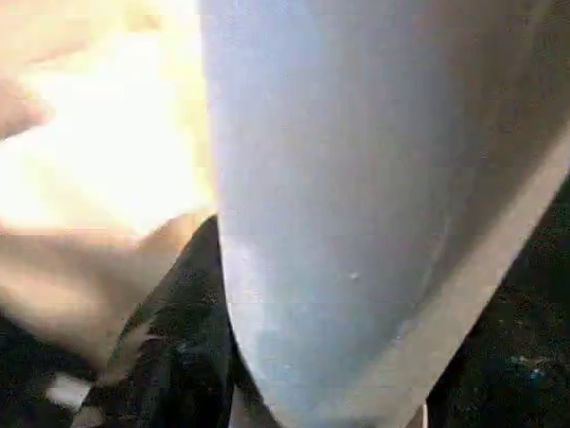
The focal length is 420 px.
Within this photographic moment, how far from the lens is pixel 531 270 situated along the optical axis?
220 millimetres

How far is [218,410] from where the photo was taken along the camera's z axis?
69 mm

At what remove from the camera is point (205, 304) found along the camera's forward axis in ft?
0.229

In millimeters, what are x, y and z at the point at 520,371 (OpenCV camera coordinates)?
(36, 24, 63)

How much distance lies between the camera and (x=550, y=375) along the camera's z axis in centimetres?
6.0

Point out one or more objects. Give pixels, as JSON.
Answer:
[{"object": "leg", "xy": [325, 158]}]

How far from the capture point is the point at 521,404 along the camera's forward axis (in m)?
0.062

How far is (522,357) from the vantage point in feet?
0.206

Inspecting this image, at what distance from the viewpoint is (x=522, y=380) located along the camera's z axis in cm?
6.2

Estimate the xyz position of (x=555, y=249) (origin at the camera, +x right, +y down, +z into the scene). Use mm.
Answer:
(151, 20, 230)

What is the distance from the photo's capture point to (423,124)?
4.1 centimetres
